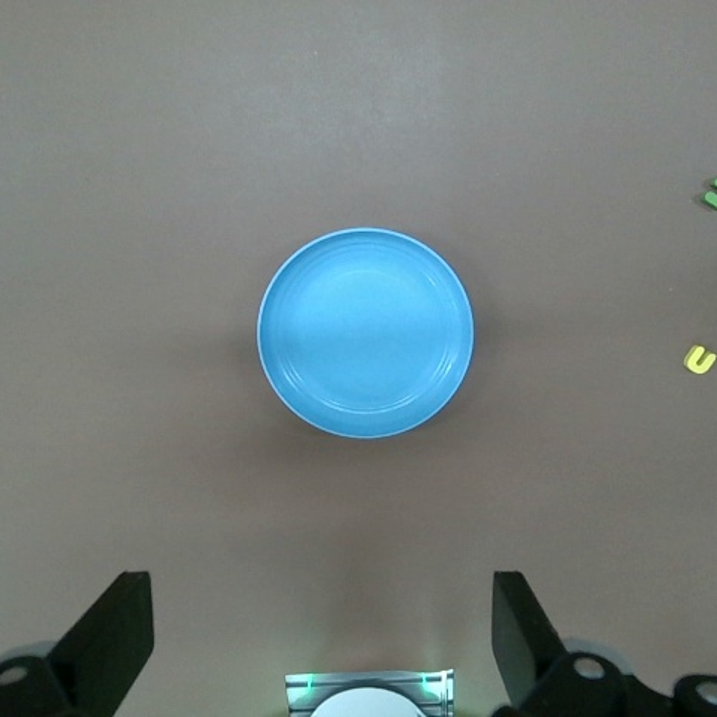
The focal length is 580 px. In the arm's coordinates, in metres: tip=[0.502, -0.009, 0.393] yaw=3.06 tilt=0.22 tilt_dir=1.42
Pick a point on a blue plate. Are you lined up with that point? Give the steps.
Blue plate: pixel (366, 332)
Spot straight below the gripper: (353, 303)
Offset right in the image ≈ 0.011 m
Offset up in the image ≈ -0.027 m
Image right, in the arm's axes = (cos(yaw), sin(yaw)) = (cos(3.06), sin(3.06)) = (-0.997, 0.082)
Image up, in the arm's axes = (-sin(yaw), cos(yaw)) = (-0.082, -0.997)
Move = offset right · image right + offset up · image up = 0.011 · (-0.997, 0.082) + (-0.027) · (-0.082, -0.997) = (-0.009, 0.028) m
Goal = tip + move = (0.502, -0.009) + (-0.009, 0.028) = (0.493, 0.019) m
Length of the move = √((-0.009)² + 0.028²) = 0.029 m
Lined up (within 0.02 m)? 0.029 ≥ 0.02, so no
